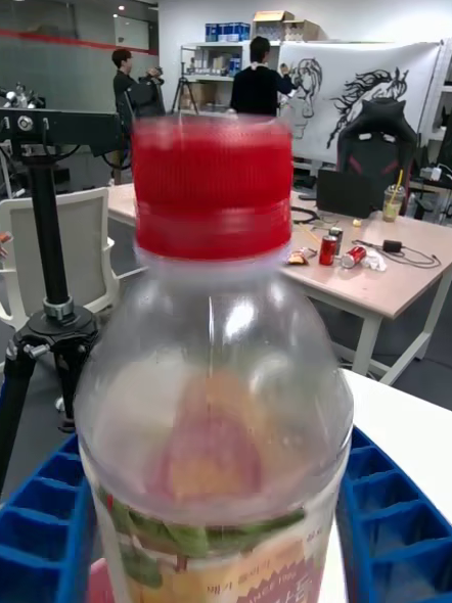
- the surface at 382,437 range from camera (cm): 63
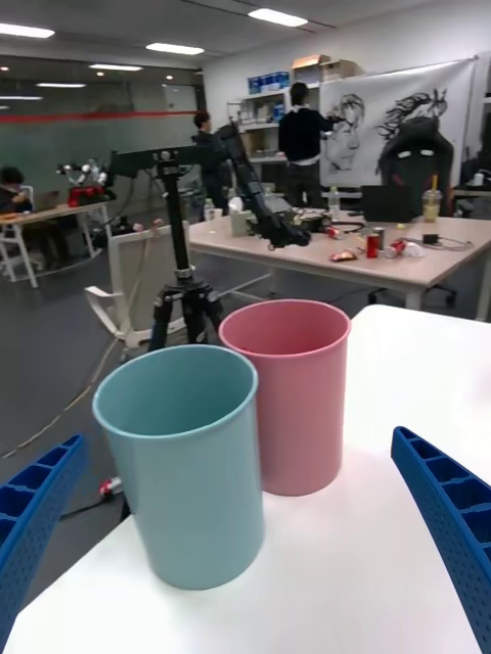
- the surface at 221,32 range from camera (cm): 620
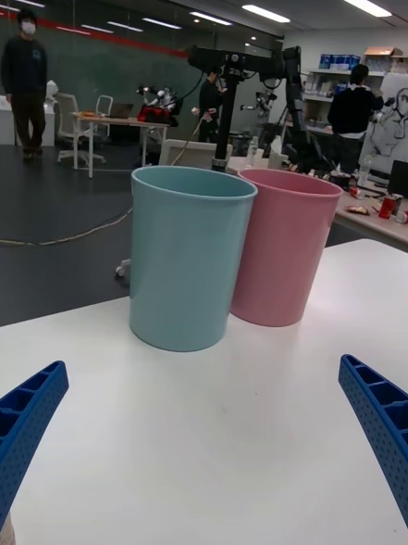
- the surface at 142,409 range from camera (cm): 40
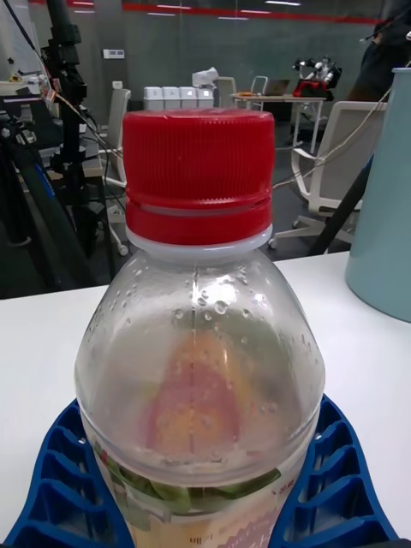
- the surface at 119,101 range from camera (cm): 202
